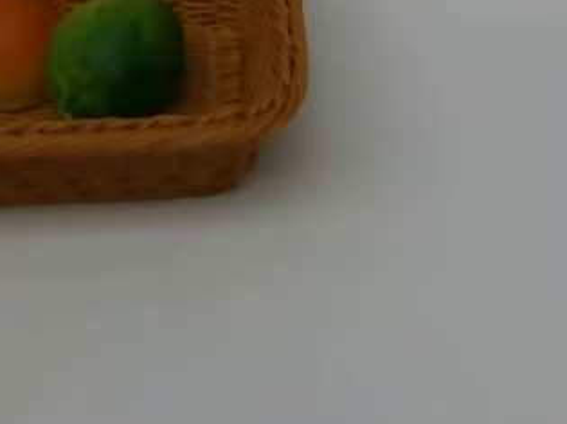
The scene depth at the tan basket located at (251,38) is 60.6 centimetres.
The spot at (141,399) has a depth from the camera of 46.0 centimetres.
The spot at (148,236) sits 53.3 centimetres from the camera.
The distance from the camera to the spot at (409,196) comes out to 54.2 centimetres.
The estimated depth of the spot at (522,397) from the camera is 45.0 centimetres.
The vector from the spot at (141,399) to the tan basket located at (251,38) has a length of 23.3 centimetres.
